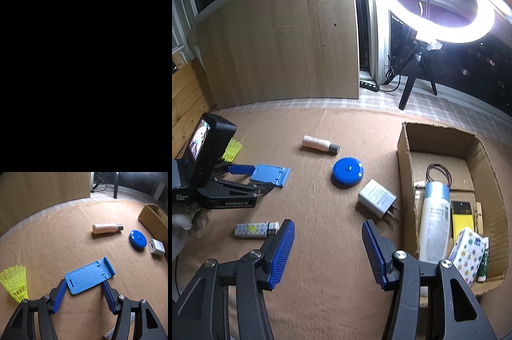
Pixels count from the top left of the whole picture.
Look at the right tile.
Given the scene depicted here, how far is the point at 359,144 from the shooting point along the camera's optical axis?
1.000 feet

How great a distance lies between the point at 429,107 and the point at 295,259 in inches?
18.46

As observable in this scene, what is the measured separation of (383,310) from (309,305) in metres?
0.101

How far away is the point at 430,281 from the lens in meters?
0.062

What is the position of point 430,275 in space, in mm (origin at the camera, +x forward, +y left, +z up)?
(63, -49, -54)

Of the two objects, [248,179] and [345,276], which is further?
[248,179]

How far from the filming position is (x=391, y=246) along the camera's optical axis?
0.086 meters

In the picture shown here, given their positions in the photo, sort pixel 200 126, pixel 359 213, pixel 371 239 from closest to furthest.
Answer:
pixel 371 239 < pixel 200 126 < pixel 359 213

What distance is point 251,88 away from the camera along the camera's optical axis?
1.355ft

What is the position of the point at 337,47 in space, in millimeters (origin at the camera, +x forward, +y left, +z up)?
(306, 4, 295)

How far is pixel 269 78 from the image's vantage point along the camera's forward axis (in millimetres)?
386

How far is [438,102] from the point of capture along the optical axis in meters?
0.397

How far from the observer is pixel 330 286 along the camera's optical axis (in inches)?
6.81

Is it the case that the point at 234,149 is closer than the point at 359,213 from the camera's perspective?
No

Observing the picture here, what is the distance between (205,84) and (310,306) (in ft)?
2.566

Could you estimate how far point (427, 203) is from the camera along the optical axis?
0.658 feet

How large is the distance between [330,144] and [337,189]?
0.084 meters
